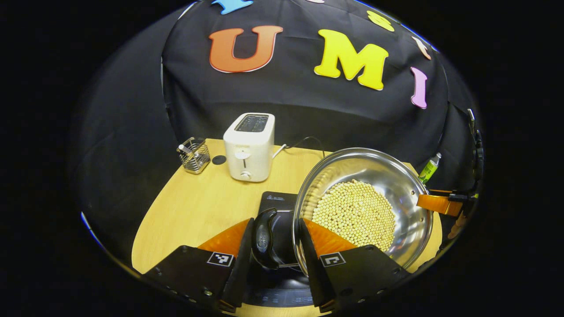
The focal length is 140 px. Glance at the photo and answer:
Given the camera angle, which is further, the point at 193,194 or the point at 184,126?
the point at 184,126

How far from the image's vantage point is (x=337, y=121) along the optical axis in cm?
60.6

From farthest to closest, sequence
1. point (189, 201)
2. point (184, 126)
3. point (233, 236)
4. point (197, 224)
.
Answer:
point (184, 126)
point (189, 201)
point (197, 224)
point (233, 236)

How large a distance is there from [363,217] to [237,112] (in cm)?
63.2

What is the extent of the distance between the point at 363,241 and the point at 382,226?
0.174 ft

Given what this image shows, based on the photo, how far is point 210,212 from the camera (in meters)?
0.306

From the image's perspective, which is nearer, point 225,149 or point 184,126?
point 225,149

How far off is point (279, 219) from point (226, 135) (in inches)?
10.06

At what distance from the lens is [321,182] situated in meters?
0.214

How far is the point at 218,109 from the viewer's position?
1.871 feet

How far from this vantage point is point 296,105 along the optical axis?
1.866ft

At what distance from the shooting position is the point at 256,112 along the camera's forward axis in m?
0.587

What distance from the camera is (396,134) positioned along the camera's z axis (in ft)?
2.056

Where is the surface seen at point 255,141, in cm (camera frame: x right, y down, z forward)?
(-5.9, -5.2, 32.2)

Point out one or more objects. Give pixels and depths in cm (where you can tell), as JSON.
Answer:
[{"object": "steel pot", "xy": [366, 202], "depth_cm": 21.4}, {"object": "wire basket", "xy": [193, 153]}, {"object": "black induction cooktop", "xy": [280, 201], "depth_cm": 31.1}, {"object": "white toaster", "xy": [249, 147], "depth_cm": 32.7}, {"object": "wooden table", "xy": [198, 211], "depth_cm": 29.9}]

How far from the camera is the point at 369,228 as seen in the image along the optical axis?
0.581 feet

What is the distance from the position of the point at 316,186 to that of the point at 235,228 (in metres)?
0.133

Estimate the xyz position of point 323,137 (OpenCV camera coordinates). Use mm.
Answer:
(209, -132, 666)
